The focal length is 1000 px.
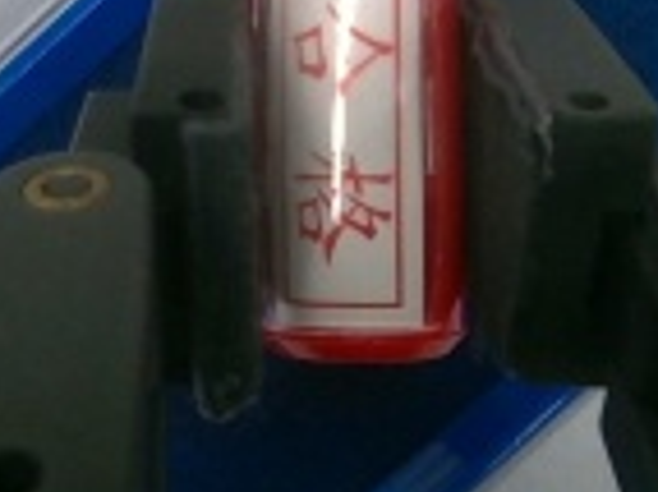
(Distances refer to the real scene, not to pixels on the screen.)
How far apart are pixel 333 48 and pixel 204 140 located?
24 mm

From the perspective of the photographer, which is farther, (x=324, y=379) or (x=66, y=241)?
(x=324, y=379)

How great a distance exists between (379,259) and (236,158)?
0.024 metres

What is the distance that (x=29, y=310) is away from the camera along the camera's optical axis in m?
0.067

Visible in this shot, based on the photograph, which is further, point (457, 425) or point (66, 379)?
point (457, 425)

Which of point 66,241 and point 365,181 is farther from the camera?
point 365,181

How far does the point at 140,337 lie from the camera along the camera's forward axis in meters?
0.066

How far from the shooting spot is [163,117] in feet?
0.275

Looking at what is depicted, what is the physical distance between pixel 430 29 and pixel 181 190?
34 mm

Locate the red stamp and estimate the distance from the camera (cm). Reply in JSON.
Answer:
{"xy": [356, 135], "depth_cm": 10.1}

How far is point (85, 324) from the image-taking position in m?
0.066

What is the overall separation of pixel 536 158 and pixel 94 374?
0.138 feet

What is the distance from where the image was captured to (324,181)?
0.102 meters

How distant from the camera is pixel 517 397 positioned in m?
0.129

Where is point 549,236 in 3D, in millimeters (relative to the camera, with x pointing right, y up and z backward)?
(19, 1, -87)

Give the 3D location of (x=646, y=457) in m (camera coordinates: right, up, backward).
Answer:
(0.026, -0.017, -0.085)

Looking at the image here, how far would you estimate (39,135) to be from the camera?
0.446ft

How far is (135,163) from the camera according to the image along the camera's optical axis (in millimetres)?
86
